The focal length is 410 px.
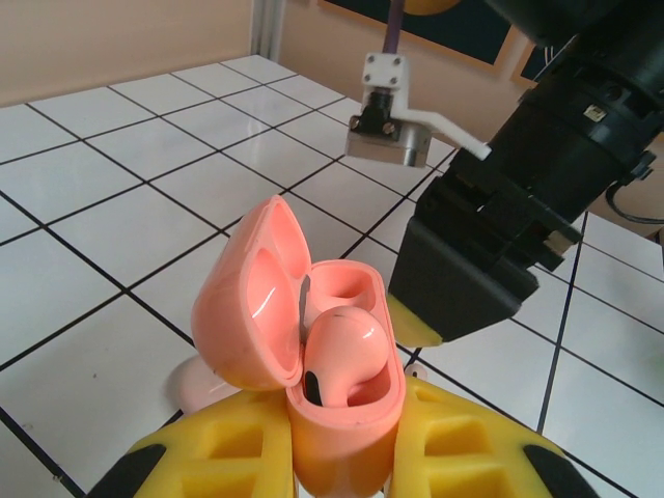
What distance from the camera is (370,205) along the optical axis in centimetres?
45.5

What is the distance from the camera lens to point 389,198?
18.69 inches

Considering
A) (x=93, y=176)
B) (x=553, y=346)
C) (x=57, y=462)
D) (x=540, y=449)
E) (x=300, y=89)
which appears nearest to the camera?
(x=540, y=449)

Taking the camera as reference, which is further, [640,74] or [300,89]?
[300,89]

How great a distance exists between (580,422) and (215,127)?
0.48 metres

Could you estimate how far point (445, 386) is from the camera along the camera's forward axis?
11.91 inches

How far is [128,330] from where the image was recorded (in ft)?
0.92

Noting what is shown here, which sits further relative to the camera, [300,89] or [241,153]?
[300,89]

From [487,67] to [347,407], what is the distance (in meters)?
0.66

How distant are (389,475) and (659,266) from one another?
0.57 metres

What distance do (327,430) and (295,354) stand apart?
1.4 centimetres

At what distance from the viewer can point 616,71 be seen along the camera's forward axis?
0.16 meters

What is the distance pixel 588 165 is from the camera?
0.575 ft

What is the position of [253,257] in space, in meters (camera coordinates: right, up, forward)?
(-0.013, -0.001, 0.071)

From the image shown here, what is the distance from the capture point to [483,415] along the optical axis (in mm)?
68

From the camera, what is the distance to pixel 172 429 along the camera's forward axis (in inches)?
2.62

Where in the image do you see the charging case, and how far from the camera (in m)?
(344,430), 0.064 m

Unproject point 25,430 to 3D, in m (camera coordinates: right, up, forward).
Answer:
(-0.167, -0.098, 0.223)
